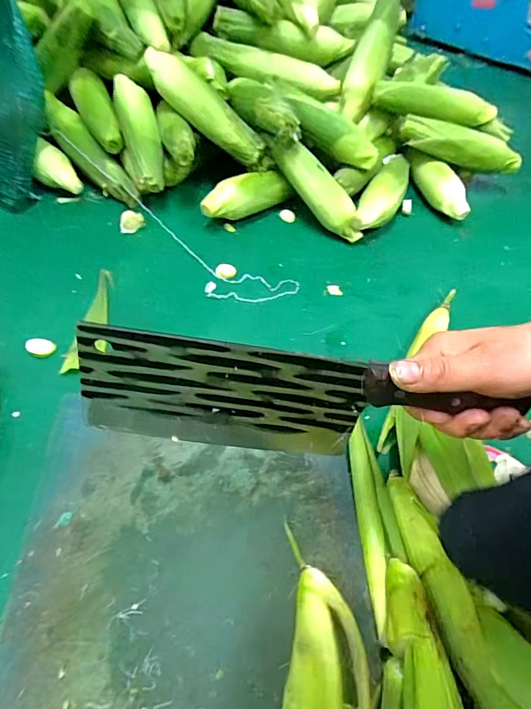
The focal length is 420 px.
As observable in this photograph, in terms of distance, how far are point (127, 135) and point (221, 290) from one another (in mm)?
318

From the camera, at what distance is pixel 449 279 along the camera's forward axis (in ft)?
2.17

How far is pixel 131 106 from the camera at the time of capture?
27.12 inches

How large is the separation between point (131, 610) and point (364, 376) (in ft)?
0.93

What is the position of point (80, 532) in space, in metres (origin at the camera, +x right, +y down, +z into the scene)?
(-0.171, 0.164, 0.393)

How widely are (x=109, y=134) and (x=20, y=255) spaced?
24.8cm

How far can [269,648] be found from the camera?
356 millimetres

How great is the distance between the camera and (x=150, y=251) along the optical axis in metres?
0.64

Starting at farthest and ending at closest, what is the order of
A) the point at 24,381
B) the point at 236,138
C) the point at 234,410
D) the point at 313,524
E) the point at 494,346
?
the point at 236,138
the point at 24,381
the point at 313,524
the point at 234,410
the point at 494,346

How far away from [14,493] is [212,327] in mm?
289

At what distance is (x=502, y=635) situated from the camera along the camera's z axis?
0.30 metres

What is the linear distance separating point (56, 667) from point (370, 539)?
284mm

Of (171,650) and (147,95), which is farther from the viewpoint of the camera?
(147,95)

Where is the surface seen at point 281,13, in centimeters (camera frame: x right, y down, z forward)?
(2.6, -55.0, 68.5)

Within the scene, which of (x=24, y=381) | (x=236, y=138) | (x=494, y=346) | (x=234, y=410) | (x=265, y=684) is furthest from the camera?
(x=236, y=138)

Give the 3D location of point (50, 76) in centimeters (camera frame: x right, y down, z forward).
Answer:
(-37.1, -47.8, 73.2)

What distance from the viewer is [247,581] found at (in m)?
0.39

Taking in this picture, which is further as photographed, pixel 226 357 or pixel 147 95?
pixel 147 95

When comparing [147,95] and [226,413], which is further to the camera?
[147,95]

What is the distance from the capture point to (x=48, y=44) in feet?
2.23

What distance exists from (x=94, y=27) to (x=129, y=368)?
67.8cm

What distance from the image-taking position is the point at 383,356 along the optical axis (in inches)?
22.14

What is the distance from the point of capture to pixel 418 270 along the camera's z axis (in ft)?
2.19
